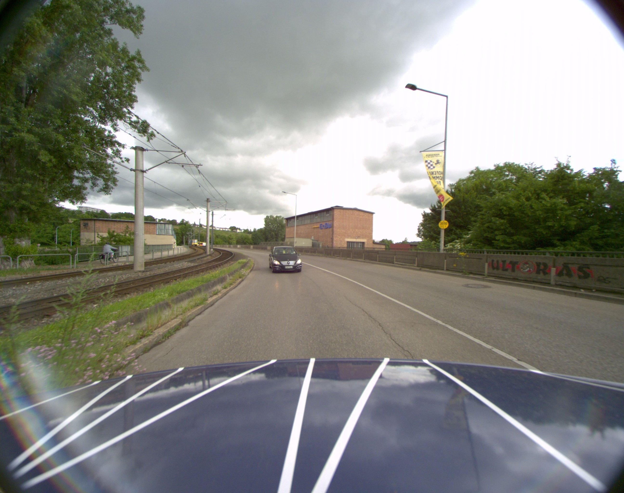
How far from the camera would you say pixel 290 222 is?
60406 millimetres

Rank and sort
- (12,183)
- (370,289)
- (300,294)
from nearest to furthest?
(300,294)
(370,289)
(12,183)

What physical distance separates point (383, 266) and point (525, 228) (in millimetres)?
8837

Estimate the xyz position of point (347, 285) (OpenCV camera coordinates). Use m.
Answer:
(1.46, 1.53, 9.24)

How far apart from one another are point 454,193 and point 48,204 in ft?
104

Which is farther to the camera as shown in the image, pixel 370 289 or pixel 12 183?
pixel 12 183

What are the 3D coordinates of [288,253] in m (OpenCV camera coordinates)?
(-1.68, 0.32, 14.51)

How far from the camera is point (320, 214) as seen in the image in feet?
157

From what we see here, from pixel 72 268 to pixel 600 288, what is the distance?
83.4 ft

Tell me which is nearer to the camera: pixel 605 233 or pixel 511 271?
pixel 511 271

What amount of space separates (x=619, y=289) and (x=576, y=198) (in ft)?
32.9

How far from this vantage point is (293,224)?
5871 cm

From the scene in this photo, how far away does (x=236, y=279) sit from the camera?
940cm

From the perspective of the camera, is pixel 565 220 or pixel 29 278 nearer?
pixel 29 278

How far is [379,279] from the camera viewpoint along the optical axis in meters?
10.5

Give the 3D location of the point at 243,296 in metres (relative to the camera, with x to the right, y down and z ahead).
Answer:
(-2.40, 1.63, 7.49)

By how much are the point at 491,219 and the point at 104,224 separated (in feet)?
183

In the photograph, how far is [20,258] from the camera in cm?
1260

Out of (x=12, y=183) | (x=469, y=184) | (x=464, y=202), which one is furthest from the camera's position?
(x=469, y=184)

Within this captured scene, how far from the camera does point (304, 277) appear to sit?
11731 millimetres

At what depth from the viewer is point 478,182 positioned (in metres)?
21.1

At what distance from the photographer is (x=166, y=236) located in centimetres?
4473

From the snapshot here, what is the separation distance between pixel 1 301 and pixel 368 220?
46.7 metres
